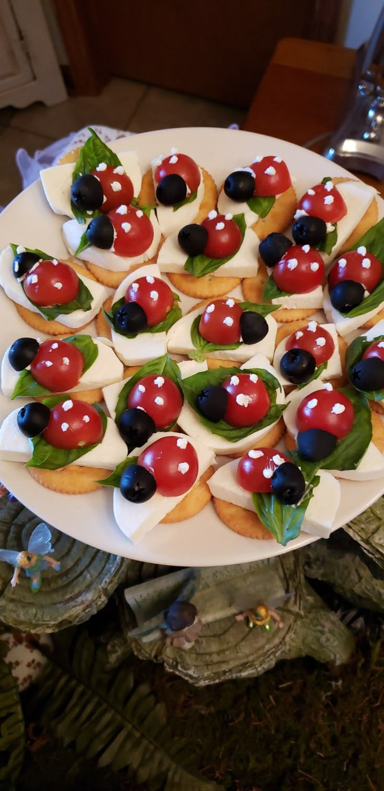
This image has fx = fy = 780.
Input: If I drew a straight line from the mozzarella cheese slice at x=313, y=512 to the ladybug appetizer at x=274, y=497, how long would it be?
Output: approximately 2.1 cm
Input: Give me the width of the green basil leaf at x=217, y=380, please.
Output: approximately 3.8 cm
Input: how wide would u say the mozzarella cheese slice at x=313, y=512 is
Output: approximately 3.2 cm
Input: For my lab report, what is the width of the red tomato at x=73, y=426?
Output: approximately 2.6 cm
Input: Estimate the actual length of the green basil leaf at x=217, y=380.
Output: approximately 5.7 cm
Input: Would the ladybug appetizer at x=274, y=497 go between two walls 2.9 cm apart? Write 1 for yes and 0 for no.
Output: 0
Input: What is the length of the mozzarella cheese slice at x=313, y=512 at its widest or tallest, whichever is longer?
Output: approximately 6.7 cm
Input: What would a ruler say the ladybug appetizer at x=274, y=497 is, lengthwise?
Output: approximately 6.7 cm
